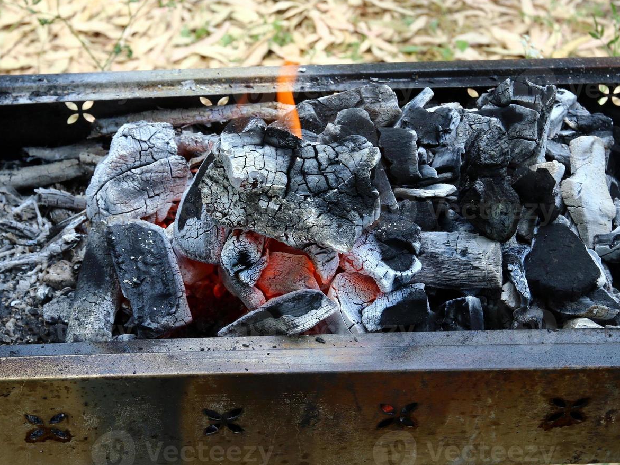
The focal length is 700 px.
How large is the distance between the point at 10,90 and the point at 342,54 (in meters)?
2.08

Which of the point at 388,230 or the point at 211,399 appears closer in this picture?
the point at 211,399

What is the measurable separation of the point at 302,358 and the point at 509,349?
0.50 metres

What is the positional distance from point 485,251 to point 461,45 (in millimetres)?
2320

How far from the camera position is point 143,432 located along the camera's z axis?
5.82 ft

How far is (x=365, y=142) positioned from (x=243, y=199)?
372 millimetres

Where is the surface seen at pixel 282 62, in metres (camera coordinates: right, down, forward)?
(-0.15, -0.97, 3.96)

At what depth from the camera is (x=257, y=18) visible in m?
4.15

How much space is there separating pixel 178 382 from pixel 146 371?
0.08m

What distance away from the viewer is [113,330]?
205 centimetres

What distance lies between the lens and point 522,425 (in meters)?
1.82

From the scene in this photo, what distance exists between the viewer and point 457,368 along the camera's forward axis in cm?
164

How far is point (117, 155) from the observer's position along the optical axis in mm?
2218

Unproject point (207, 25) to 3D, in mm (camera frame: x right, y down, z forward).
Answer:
(-608, -1230, 4115)

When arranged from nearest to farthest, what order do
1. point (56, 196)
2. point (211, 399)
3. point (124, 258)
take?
point (211, 399) < point (124, 258) < point (56, 196)

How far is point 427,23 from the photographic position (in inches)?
165

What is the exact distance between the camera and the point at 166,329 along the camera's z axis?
6.40 ft

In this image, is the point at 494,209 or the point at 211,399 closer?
the point at 211,399

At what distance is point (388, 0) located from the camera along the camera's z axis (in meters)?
4.30

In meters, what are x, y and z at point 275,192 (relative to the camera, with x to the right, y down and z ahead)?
(-0.09, -0.11, 1.84)

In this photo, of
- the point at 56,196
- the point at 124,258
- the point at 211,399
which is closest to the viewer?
the point at 211,399

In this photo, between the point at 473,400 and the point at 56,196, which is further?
the point at 56,196

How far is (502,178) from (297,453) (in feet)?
3.38
